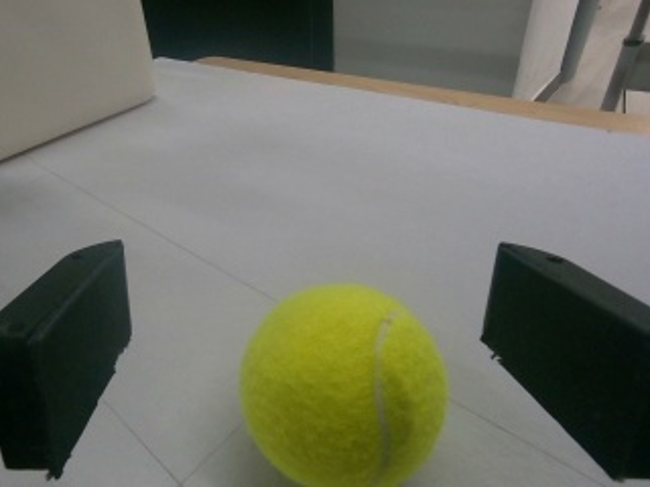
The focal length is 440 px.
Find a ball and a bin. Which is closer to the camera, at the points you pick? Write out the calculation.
Ball: at (344, 384), depth ≈ 11.9 cm
Bin: at (11, 76), depth ≈ 38.5 cm
Depths: 11.9 < 38.5
Closer: ball
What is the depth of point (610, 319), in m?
0.069
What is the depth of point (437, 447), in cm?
16.1
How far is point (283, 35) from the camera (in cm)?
158.4
